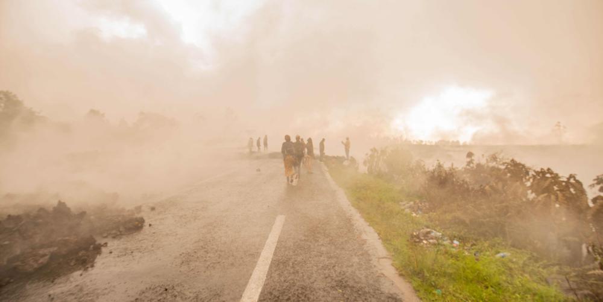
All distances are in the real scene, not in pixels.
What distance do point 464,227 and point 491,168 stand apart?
250cm

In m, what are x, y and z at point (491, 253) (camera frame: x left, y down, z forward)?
(-3.37, 1.83, 4.20)

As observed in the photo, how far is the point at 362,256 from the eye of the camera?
12.9 feet

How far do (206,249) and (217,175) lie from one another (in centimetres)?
918

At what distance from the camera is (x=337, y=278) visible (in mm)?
3234

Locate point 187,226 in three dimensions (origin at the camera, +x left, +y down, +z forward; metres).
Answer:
(2.54, 1.69, 5.27)

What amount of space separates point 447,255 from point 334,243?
1927 millimetres

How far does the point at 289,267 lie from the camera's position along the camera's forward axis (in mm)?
3469

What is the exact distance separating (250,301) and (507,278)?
11.7 ft

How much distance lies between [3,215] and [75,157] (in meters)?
14.7

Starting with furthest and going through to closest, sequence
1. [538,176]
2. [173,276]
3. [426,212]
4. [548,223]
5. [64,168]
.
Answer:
[64,168]
[426,212]
[538,176]
[548,223]
[173,276]

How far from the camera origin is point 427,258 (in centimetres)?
367

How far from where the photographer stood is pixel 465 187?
6785 mm

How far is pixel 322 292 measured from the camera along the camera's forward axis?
9.59 feet

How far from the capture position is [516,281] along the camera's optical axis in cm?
328

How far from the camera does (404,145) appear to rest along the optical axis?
2427 centimetres

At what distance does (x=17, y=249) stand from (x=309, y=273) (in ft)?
16.2

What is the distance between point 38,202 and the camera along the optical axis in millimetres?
7441

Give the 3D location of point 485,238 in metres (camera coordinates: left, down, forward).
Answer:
(-3.78, 1.79, 4.85)

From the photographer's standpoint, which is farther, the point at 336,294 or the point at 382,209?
the point at 382,209

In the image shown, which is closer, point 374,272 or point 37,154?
point 374,272

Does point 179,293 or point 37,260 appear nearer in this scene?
point 179,293

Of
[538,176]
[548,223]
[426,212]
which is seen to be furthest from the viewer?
[426,212]
